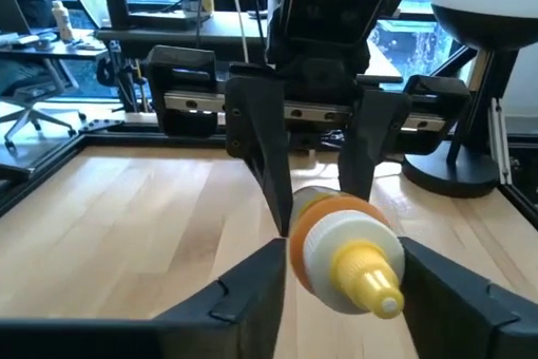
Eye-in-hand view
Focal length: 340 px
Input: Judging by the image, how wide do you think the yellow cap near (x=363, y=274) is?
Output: Somewhere near 13 mm.
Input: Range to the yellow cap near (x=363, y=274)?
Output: Somewhere near 78 mm.
